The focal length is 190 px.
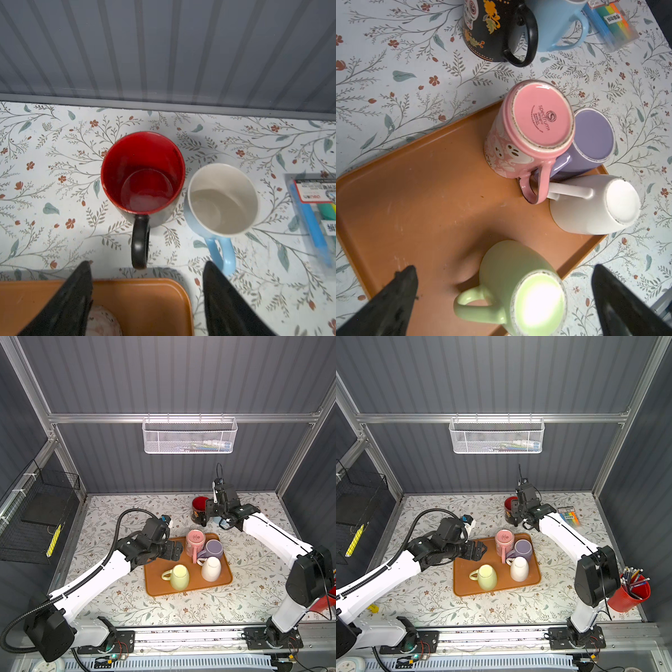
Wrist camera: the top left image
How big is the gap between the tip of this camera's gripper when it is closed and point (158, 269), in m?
0.215

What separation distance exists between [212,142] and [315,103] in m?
0.238

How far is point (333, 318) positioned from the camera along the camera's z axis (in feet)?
0.923

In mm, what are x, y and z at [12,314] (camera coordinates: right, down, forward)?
(-220, 195, 246)

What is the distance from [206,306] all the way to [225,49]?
351 millimetres

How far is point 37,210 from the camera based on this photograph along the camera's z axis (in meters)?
0.307

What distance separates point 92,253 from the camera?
289 mm

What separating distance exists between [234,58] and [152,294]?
1.252ft

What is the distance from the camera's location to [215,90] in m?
0.403

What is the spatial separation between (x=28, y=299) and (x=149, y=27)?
42.9 cm

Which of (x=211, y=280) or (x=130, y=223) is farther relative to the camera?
(x=130, y=223)

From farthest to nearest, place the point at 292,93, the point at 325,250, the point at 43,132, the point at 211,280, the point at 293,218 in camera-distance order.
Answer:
1. the point at 292,93
2. the point at 43,132
3. the point at 293,218
4. the point at 325,250
5. the point at 211,280

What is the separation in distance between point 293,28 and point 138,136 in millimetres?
276

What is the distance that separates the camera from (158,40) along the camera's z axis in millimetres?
315

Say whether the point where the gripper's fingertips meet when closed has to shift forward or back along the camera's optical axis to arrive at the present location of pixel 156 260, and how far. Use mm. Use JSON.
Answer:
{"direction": "forward", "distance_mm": 197}

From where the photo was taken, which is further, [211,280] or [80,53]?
[80,53]

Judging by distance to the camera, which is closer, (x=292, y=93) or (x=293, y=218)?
(x=293, y=218)

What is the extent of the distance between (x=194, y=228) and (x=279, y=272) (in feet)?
0.470

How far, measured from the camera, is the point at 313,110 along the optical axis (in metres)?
0.444

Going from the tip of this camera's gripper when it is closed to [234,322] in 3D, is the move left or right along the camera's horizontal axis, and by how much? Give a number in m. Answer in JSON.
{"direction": "right", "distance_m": 0.033}

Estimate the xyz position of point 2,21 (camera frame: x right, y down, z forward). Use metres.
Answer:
(-0.285, -0.238, 0.289)

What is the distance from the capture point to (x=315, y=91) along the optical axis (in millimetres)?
398

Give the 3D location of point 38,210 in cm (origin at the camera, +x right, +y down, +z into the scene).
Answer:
(-22.8, 7.0, 30.8)

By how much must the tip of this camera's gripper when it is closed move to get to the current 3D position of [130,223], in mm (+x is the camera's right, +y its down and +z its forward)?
(-52, 38, 216)

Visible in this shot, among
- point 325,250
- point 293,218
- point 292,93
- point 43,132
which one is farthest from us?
point 292,93

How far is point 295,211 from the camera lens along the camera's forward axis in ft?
1.103

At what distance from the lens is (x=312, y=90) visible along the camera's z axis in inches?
15.60
